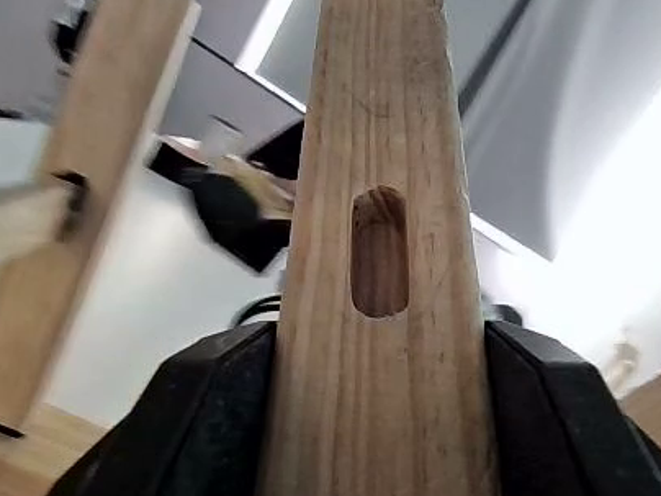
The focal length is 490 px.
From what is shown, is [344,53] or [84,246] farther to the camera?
[84,246]

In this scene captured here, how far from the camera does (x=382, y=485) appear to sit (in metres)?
0.074

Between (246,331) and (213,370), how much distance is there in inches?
0.80

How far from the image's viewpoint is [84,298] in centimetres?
23.7

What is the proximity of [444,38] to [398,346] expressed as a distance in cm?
9.5

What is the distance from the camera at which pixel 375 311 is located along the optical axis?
0.099 m

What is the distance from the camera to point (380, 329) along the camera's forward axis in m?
0.090

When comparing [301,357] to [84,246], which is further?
[84,246]

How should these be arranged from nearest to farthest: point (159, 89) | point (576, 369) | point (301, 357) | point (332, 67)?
point (576, 369) → point (301, 357) → point (332, 67) → point (159, 89)

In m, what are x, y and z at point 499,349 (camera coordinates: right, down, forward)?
(0.028, 0.017, 0.079)

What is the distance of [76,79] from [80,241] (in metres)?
0.068

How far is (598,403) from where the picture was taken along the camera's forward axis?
0.198 feet

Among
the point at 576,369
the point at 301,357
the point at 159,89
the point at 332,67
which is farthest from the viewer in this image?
the point at 159,89

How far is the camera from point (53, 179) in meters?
0.227

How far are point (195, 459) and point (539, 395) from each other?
46 mm

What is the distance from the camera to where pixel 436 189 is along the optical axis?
0.111 meters

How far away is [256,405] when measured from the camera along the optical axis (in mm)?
81

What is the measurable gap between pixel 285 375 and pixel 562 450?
48 mm

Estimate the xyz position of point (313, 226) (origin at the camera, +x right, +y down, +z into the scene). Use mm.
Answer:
(-4, -4, 109)

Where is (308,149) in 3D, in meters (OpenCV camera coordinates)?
(-0.005, -0.023, 0.124)

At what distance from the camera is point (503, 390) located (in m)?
0.076

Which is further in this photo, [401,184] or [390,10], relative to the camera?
[390,10]
